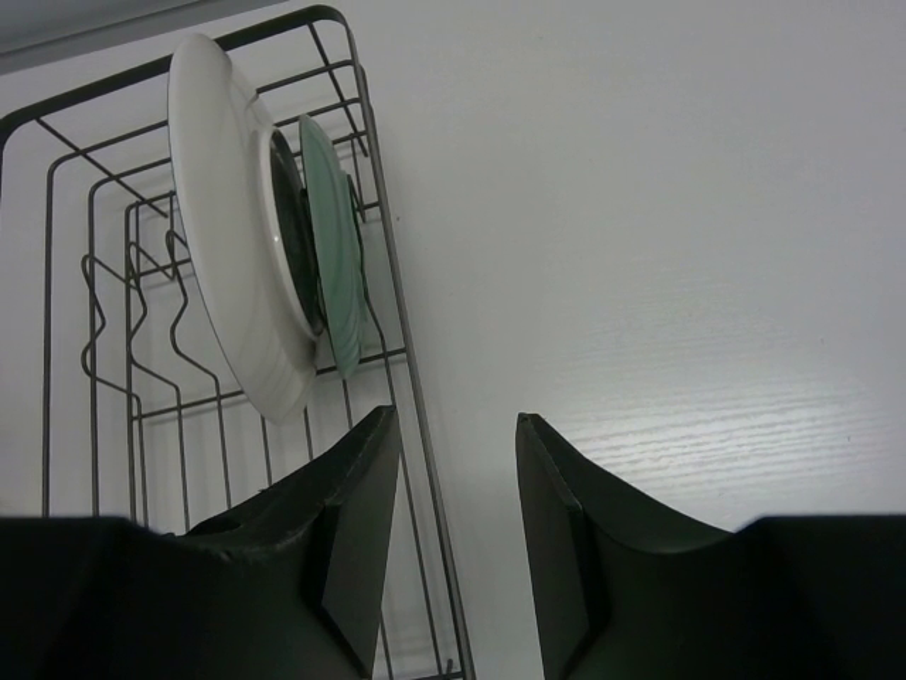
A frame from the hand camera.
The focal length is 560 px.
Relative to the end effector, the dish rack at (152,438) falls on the left.
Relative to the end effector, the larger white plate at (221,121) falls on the left.
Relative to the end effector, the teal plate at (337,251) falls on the left.
